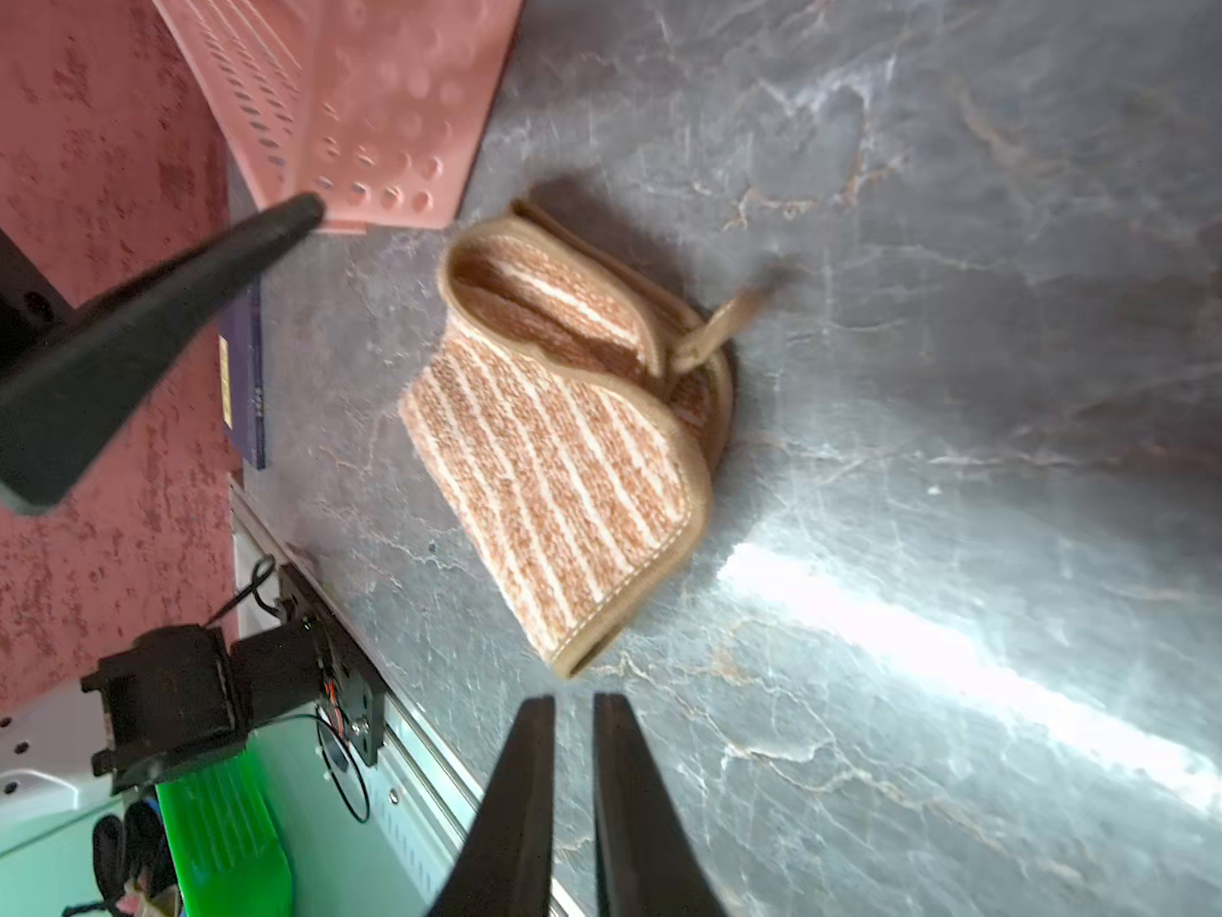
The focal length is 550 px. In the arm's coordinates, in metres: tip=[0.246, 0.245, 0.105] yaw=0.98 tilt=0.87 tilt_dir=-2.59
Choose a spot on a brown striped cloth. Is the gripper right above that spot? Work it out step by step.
Brown striped cloth: pixel (567, 405)
Where the gripper would land: (819, 571)
Error right in the picture ≈ -0.085 m
Error up in the picture ≈ 0.039 m
Picture right, in the arm's axes = (cos(yaw), sin(yaw)) = (cos(0.98), sin(0.98)) = (0.557, 0.830)
Picture up, in the arm's axes = (-sin(yaw), cos(yaw)) = (-0.830, 0.557)
Move = error right · picture right + error up · picture up = -0.085 · (0.557, 0.830) + 0.039 · (-0.830, 0.557) = (-0.080, -0.049) m
New position = tip + move = (0.246, 0.245) + (-0.080, -0.049) = (0.166, 0.196) m
Distance to move = √((-0.080)² + (-0.049)²) = 0.094 m
Lined up (within 0.02 m)? 0.094 ≥ 0.02, so no
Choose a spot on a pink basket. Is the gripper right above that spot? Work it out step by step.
Pink basket: pixel (342, 35)
Where the gripper would land: (819, 571)
Error right in the picture ≈ -0.141 m
Error up in the picture ≈ 0.158 m
Picture right, in the arm's axes = (cos(yaw), sin(yaw)) = (cos(0.98), sin(0.98)) = (0.557, 0.830)
Picture up, in the arm's axes = (-sin(yaw), cos(yaw)) = (-0.830, 0.557)
Move = error right · picture right + error up · picture up = -0.141 · (0.557, 0.830) + 0.158 · (-0.830, 0.557) = (-0.210, -0.029) m
New position = tip + move = (0.246, 0.245) + (-0.210, -0.029) = (0.036, 0.216) m
Distance to move = √((-0.210)² + (-0.029)²) = 0.212 m
Lined up (within 0.02 m)? 0.212 ≥ 0.02, so no
